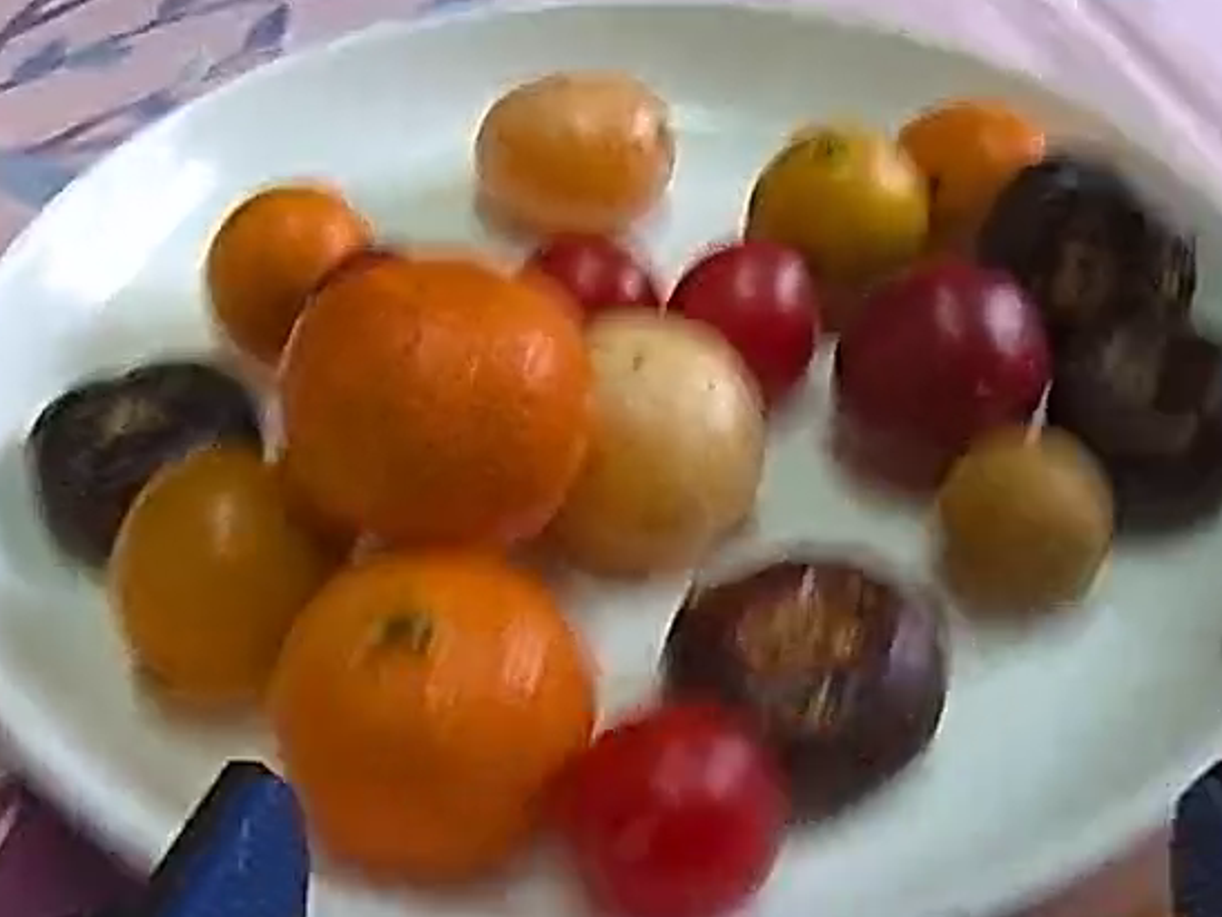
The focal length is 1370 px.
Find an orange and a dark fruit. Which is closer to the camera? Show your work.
Orange: pixel (427, 690), depth: about 16.4 cm
Dark fruit: pixel (812, 650), depth: about 18.9 cm
Depths: 16.4 < 18.9
Closer: orange
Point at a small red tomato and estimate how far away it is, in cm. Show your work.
Location: (674, 811)
Edge pixels: (576, 865), (777, 768)
Apparent span = sqrt((777 - 576)^2 + (865 - 768)^2) = 223 px
Physical span: about 2.8 cm
Depth = focal length * physical span / apparent span = 1370 * 2.8 / 223 = 17.2 cm
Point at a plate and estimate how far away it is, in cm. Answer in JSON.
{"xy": [1084, 719], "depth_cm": 20.7}
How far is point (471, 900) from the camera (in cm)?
16.9
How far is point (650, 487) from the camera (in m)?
0.216
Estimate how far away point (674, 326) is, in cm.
22.9
